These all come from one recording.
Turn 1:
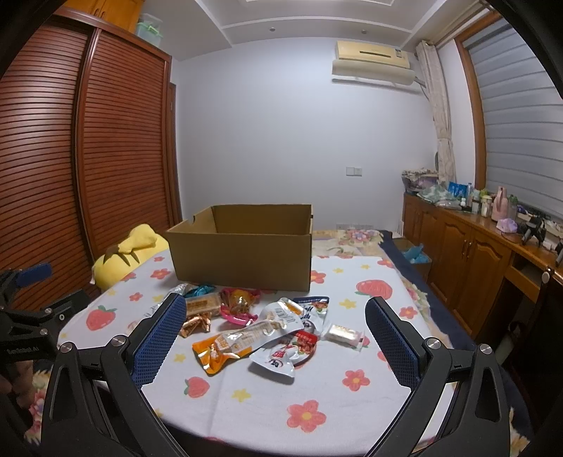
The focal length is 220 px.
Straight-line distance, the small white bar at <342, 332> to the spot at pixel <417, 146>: 7.9 ft.
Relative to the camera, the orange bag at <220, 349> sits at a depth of 0.9 ft.
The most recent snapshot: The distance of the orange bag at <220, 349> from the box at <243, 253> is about 0.6 ft.
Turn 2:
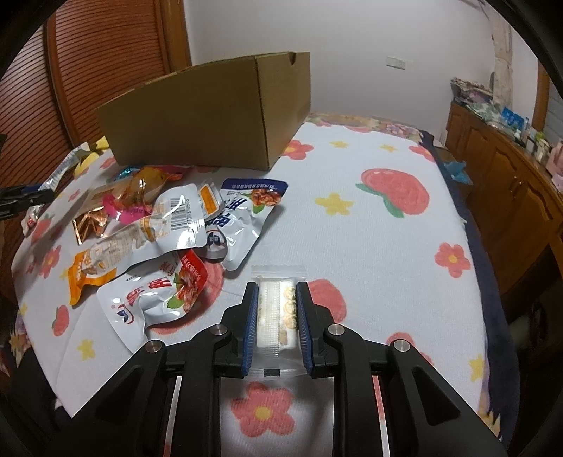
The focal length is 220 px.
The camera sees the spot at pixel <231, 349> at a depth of 0.2 ft.
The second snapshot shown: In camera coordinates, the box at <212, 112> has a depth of 0.6 ft.
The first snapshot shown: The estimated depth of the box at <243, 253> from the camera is 1.3 ft.
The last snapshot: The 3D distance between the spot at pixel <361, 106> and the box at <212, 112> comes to 6.5 ft.
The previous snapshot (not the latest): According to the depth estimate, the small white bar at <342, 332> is 0.9 ft from the camera.
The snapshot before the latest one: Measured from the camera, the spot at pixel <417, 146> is 6.1 ft away.
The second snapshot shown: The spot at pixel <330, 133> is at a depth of 1.0 ft.
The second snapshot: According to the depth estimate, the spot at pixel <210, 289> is 0.5 ft from the camera.
